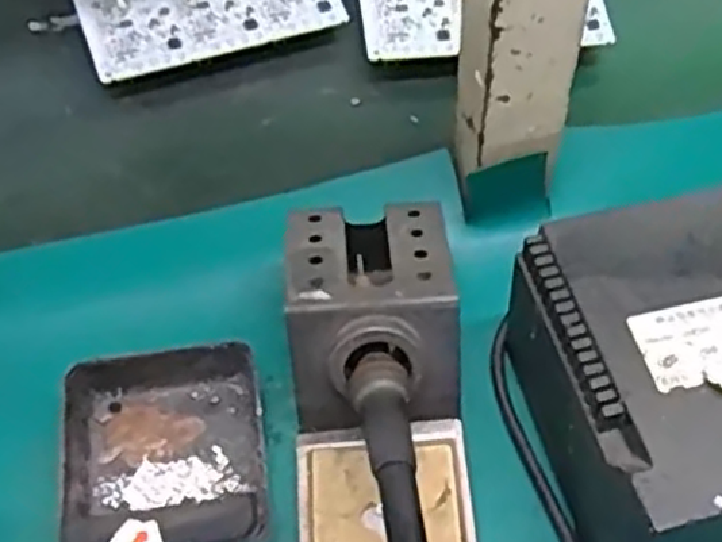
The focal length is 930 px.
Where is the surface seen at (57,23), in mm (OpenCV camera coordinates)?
(-165, -134, 563)

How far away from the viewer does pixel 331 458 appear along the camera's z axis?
38.3 cm

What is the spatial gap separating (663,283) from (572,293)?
0.04 meters

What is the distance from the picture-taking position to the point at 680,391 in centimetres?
31.4

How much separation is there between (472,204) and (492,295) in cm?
4.5

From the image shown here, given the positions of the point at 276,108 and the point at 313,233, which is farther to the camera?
the point at 276,108

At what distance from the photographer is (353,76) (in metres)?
0.53

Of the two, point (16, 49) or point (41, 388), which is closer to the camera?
point (41, 388)

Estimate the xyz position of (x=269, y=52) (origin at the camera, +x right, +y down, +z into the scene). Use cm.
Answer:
(-4.7, -11.7, 53.4)

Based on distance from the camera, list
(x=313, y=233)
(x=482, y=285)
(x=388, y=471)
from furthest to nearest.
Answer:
(x=482, y=285) > (x=313, y=233) > (x=388, y=471)

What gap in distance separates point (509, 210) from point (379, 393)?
144 mm

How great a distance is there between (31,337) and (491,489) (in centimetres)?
21.9

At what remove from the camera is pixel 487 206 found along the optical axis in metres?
0.45

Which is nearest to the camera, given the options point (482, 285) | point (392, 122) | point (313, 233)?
point (313, 233)

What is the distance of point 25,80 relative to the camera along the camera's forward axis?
0.55 meters

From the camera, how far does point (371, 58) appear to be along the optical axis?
515mm

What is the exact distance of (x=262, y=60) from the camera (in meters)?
0.53

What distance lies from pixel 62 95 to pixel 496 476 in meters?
0.32

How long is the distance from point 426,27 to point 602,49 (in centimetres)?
10.2

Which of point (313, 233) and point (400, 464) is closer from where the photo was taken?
point (400, 464)

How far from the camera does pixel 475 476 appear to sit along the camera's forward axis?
38.2 cm

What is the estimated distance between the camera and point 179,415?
16.36 inches

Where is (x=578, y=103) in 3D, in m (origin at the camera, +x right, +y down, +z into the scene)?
(0.124, -0.094, 0.528)
